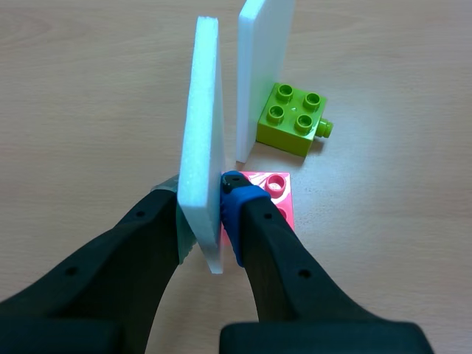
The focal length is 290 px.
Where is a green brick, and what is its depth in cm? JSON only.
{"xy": [291, 117], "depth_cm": 16.2}
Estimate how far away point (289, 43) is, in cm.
21.9
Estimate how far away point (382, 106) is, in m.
0.193
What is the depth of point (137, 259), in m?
0.081
